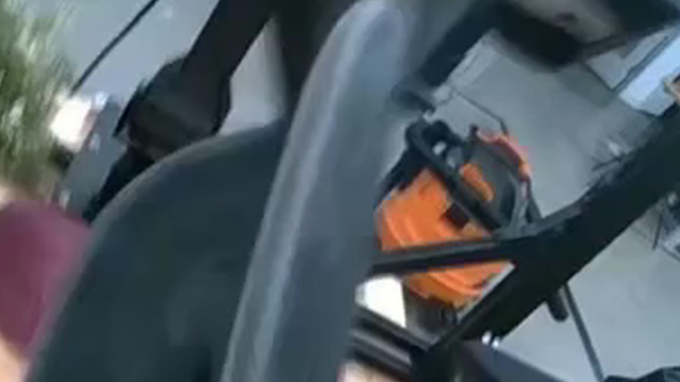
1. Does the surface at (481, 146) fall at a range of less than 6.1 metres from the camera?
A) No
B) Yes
B) Yes
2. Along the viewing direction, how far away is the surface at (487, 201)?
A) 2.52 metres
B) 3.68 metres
A) 2.52 metres
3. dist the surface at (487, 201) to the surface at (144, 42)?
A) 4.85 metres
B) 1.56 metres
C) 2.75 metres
B) 1.56 metres
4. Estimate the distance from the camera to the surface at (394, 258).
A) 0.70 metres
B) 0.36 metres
A) 0.70 metres
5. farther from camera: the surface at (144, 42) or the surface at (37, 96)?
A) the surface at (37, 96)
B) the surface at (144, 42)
B) the surface at (144, 42)
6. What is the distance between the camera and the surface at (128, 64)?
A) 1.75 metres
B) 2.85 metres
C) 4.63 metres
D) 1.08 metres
B) 2.85 metres
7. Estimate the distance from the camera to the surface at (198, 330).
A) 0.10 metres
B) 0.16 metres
A) 0.10 metres
